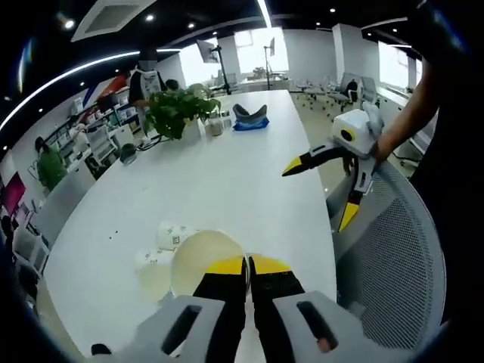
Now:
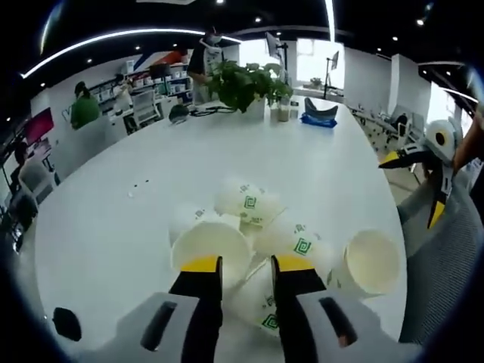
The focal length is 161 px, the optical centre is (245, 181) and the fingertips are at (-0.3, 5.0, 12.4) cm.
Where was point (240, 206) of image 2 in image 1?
[171, 244]
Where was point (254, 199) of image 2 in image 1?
[178, 237]
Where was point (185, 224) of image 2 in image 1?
[142, 265]
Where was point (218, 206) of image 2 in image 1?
[159, 246]
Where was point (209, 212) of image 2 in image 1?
[153, 253]
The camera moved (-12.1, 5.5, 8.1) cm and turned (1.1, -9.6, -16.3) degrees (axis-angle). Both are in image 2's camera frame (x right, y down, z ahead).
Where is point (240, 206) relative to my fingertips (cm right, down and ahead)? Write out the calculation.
Match in image 1: (171, 244)
Lens distortion: too large to triangulate
Depth ≈ 21.9 cm
Right of the camera = (x − centre x) × depth ÷ focal length = (240 − 245) × 21.9 ÷ 161 = -0.7 cm
Down from the camera = (y − centre y) × depth ÷ focal length = (206 − 181) × 21.9 ÷ 161 = 3.4 cm
From the fingertips = (right, down, depth) − fingertips = (-0.7, 3.4, 21.9) − (-0.3, 5.0, 12.4) = (-0.4, -1.6, 9.5) cm
Between the fingers? no
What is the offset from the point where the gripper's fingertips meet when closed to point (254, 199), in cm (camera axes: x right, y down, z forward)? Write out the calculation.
Match in image 1: (178, 237)
Lens distortion: too large to triangulate
Depth ≈ 22.1 cm
Right of the camera = (x − centre x) × depth ÷ focal length = (254 − 245) × 22.1 ÷ 161 = 1.2 cm
Down from the camera = (y − centre y) × depth ÷ focal length = (199 − 181) × 22.1 ÷ 161 = 2.5 cm
From the fingertips = (right, down, depth) − fingertips = (1.2, 2.5, 22.1) − (-0.3, 5.0, 12.4) = (1.5, -2.5, 9.7) cm
Between the fingers? no
